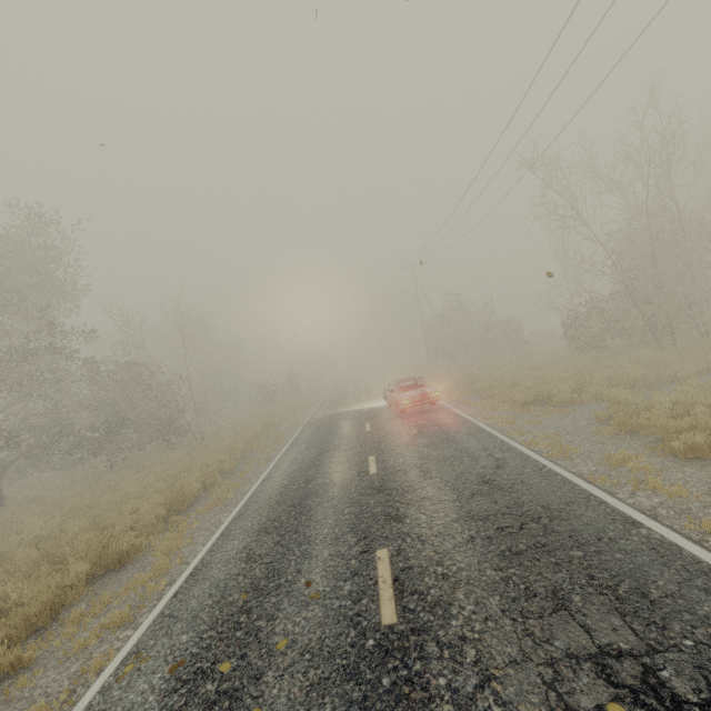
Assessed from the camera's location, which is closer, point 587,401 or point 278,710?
point 278,710

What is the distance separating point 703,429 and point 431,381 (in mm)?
19576

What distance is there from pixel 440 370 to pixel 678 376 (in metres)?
18.5

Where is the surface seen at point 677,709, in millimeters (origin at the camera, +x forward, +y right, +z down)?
(2570, 2325, 2558)

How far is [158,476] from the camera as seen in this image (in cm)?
1538

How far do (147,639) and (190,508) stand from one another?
618 centimetres

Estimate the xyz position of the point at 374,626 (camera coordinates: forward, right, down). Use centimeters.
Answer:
(397, 22, 302)

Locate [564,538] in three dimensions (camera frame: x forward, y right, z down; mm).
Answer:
(4777, 2814, 2456)

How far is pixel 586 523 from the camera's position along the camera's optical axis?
5.01m

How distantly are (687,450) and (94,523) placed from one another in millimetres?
15424

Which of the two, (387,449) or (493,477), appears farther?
(387,449)

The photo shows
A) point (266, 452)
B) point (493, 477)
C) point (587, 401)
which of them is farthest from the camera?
point (266, 452)

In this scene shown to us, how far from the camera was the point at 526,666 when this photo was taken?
3.12 m

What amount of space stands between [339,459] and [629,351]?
1651 centimetres

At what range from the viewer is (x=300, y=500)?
27.6ft

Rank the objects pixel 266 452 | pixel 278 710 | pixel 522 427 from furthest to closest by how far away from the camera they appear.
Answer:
pixel 266 452 → pixel 522 427 → pixel 278 710

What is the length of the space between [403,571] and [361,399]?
62.8 ft

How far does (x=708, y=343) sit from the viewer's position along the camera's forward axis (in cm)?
1436

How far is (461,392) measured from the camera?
18.5m

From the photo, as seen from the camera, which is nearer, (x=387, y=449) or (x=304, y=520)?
(x=304, y=520)

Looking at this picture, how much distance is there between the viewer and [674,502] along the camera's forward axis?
5.34 metres

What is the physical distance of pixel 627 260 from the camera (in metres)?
19.7

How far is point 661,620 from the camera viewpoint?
10.8 feet
